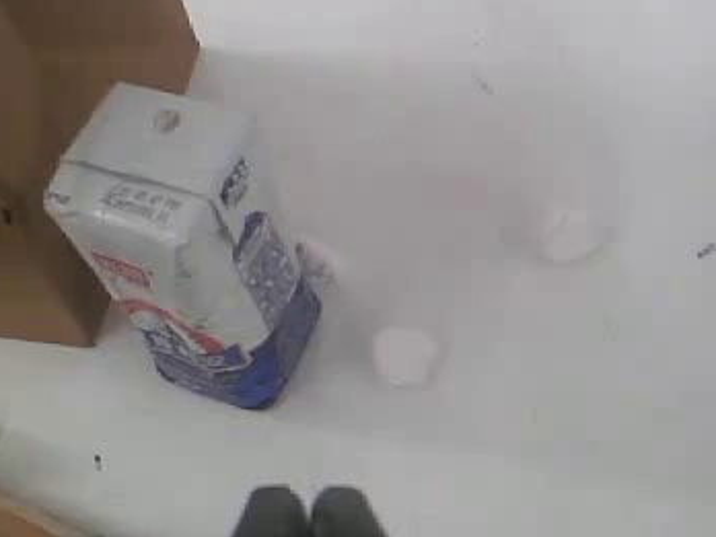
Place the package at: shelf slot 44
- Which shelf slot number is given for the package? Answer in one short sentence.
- The package should go in shelf slot 44.
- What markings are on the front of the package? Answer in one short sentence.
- It has red and blue printed markings on a white background.
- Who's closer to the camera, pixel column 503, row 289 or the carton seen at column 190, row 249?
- The carton seen at column 190, row 249
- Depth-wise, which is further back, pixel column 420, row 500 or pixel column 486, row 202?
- Pixel column 486, row 202
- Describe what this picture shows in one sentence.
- A white and blue package stands on a white surface next to a brown box, with a few small whitish lumps nearby and two dark gripper tips at the bottom edge.
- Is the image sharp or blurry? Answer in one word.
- Blurry
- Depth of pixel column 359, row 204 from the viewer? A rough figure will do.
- 36 cm
